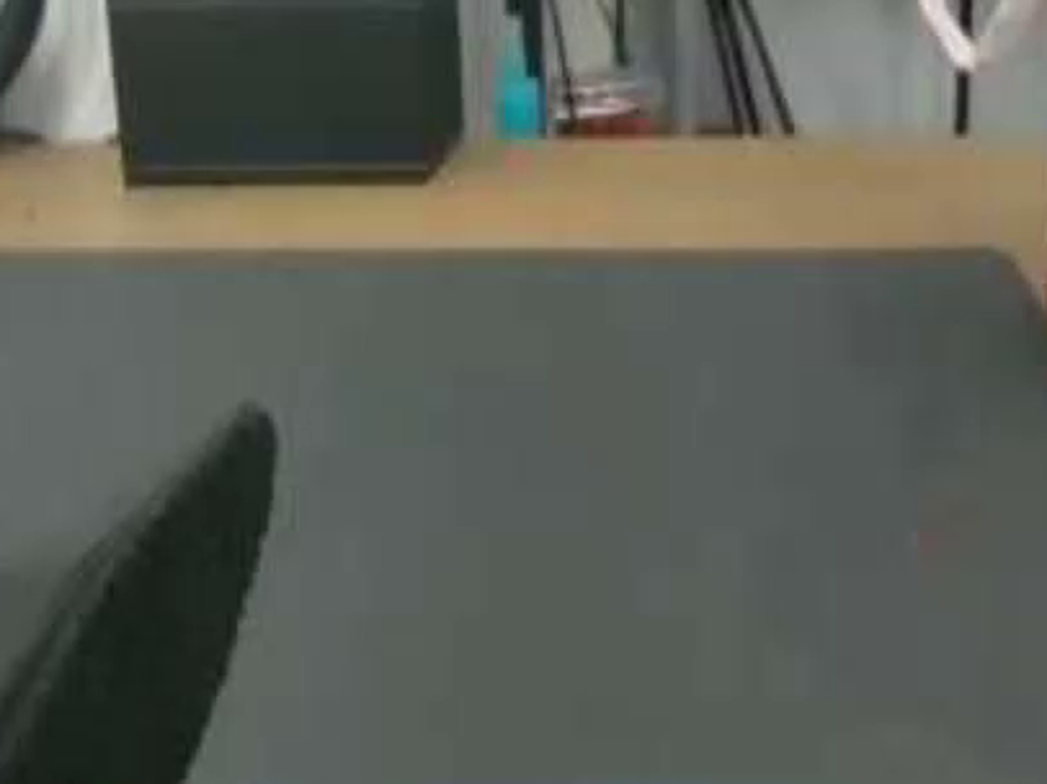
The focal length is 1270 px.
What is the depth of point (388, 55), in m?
0.789
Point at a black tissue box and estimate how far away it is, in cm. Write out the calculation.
Location: (246, 81)
Endpoints: (113, 78), (459, 71)
Span in the image = √((459 - 113)² + (78 - 71)²) = 346 px
True span ≈ 21.4 cm
Distance = focal length × true span / span in the image = 1270 × 21.4 / 346 = 78.5 cm
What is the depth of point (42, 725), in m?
0.080
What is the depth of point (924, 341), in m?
0.561
